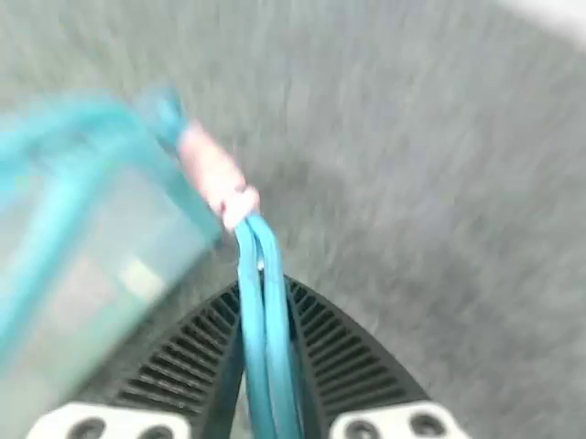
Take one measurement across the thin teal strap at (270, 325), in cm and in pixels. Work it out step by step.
Real size: about 1.3 cm
Edge pixels: (242, 329), (288, 324)
Apparent size = sqrt((288 - 242)^2 + (329 - 324)^2) = 46 px
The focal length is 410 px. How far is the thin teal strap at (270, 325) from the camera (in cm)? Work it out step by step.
Depth = focal length * real size / apparent size = 410 * 1.3 / 46 = 11.6 cm
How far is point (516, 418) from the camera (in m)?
0.216
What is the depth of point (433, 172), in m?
0.247
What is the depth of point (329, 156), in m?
0.244
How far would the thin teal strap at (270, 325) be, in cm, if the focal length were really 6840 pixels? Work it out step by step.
Depth = focal length * real size / apparent size = 6840 * 1.3 / 46 = 193.3 cm
